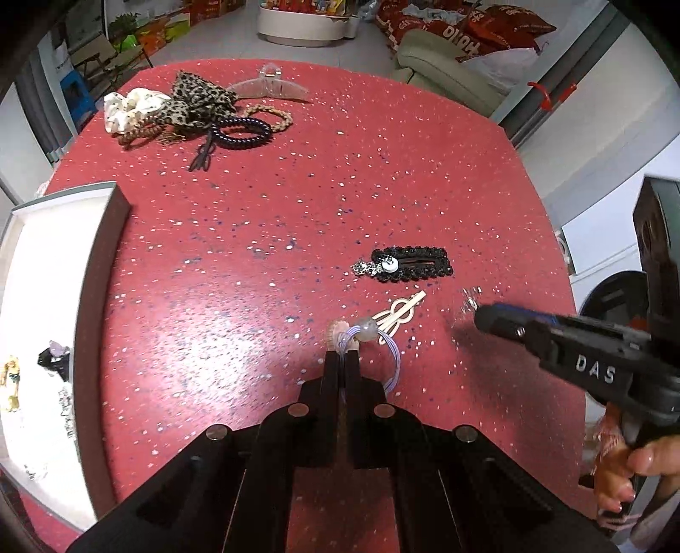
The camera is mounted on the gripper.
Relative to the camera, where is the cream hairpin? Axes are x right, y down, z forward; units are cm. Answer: (4.3, 1.8, 20.1)
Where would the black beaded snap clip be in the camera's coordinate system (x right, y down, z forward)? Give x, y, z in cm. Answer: (5.7, -2.3, 21.7)
